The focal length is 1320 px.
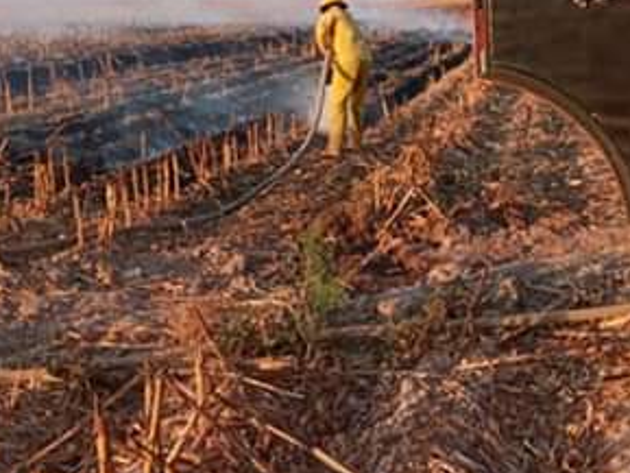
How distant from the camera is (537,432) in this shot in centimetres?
528

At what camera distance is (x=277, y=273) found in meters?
8.67

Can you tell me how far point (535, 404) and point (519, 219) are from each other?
4.88 m

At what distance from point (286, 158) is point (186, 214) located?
344cm

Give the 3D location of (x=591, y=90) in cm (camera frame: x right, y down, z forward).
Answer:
(124, -66, 582)

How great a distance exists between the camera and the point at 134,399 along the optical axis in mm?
6133

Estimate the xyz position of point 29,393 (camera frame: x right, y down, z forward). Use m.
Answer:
(-1.29, 0.72, 6.21)

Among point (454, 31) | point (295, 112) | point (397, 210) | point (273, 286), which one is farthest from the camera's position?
point (454, 31)

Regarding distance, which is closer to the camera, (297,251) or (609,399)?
(609,399)

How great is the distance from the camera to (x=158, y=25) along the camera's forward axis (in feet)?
244

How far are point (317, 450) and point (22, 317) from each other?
3.27 meters

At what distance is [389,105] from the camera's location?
2351 cm

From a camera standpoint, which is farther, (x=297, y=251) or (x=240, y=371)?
(x=297, y=251)

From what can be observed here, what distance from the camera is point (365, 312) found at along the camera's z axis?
7.18 m

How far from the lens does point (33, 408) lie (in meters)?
6.06

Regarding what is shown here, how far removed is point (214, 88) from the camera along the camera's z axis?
26562 mm

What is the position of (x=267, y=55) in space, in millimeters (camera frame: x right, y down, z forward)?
(-1273, -4962, 36842)

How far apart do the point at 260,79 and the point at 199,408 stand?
2398cm

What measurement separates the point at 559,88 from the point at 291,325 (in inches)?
70.1

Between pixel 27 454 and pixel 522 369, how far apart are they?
2.18m

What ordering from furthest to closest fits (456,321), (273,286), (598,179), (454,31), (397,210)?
(454,31), (598,179), (397,210), (273,286), (456,321)

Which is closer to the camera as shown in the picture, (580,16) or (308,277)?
(580,16)

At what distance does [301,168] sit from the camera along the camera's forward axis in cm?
1389
